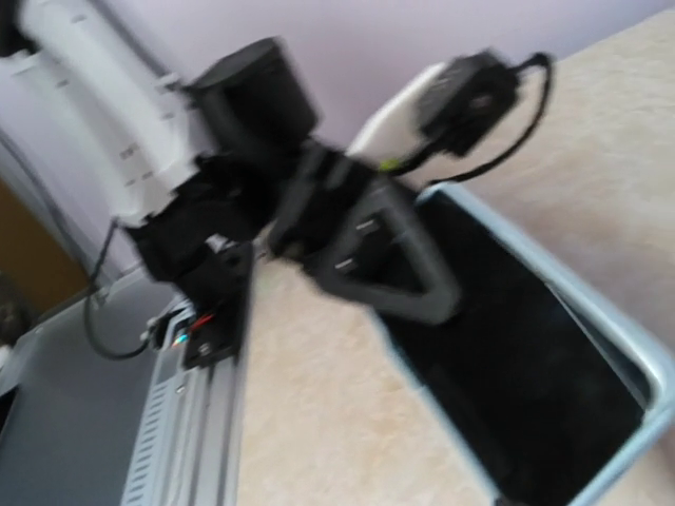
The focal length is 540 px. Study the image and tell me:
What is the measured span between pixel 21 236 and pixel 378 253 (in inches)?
58.10

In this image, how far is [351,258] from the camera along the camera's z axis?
256 mm

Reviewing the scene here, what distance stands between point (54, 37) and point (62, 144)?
427mm

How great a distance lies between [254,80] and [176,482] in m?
0.330

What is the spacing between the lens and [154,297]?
71.4 centimetres

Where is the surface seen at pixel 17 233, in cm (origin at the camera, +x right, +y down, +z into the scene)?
(-90.3, -5.7, 141.2)

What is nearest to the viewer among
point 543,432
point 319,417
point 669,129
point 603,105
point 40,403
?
point 543,432

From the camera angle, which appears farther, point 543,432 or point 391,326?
point 391,326

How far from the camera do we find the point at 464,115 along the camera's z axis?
0.254 meters

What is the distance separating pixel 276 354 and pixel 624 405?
0.375 metres

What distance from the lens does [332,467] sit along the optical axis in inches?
14.29

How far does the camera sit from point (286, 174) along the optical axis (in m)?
0.329

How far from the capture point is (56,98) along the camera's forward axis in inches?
16.06

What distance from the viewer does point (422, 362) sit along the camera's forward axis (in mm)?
220

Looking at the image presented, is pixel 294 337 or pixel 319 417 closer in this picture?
pixel 319 417

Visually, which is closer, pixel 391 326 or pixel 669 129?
pixel 391 326

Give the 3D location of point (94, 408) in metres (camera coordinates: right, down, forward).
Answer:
(-0.275, 0.180, 0.580)

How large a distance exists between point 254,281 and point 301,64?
0.286 meters

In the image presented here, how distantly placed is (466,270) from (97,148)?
0.354m

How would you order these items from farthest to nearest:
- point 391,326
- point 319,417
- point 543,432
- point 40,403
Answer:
point 40,403 > point 319,417 > point 391,326 > point 543,432

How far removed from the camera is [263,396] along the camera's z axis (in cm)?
45.7

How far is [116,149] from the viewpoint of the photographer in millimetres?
448

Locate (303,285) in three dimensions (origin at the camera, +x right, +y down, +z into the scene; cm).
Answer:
(-3.0, 3.3, 55.5)
